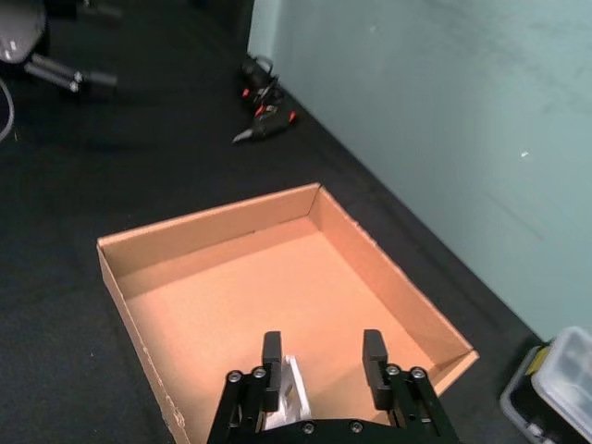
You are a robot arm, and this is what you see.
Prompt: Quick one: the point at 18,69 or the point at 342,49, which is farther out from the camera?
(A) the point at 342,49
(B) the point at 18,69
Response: A

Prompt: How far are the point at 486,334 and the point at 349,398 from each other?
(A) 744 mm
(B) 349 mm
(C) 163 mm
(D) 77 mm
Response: C

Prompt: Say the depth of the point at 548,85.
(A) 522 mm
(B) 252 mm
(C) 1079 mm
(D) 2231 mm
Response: A

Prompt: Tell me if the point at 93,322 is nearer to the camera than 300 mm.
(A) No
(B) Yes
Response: B

